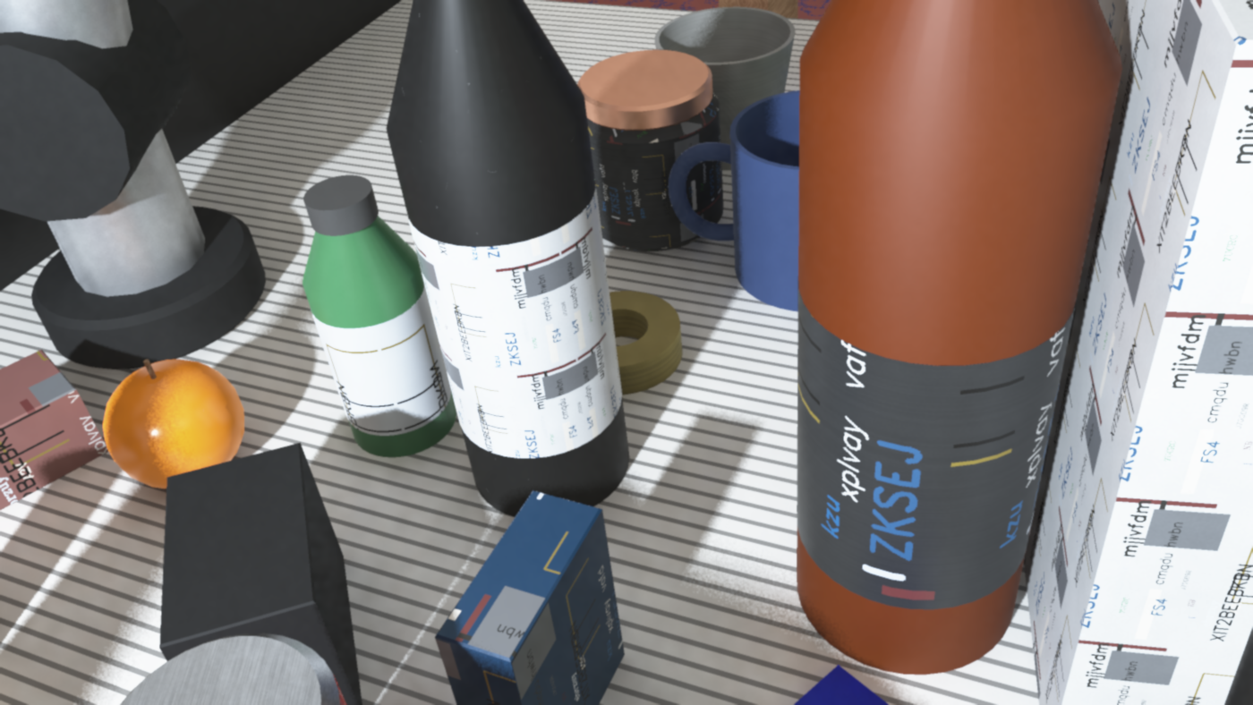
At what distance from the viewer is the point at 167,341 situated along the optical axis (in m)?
0.619

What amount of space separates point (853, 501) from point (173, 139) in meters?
0.632

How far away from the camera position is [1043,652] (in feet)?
1.339

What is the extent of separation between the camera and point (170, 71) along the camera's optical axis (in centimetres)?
60.2

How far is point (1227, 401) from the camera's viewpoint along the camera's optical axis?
0.280 metres

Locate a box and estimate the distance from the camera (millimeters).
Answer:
[538,613], 359 millimeters

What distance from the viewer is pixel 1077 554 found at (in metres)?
0.356

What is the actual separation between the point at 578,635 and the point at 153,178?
1.221ft

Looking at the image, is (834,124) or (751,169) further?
(751,169)

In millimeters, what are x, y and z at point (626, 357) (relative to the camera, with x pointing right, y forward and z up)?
(0, 564, -3)

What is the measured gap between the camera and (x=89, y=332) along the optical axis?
607 mm

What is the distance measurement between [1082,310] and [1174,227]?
10.7 cm

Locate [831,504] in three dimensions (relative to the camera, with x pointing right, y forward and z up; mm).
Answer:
(73, 393, -54)

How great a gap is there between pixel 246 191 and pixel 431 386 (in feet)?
1.061

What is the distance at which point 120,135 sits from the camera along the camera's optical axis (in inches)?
21.44

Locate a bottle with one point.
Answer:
[375, 322]

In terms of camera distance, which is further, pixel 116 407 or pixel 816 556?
pixel 116 407

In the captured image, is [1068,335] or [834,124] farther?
[1068,335]

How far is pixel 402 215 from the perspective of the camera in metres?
0.733
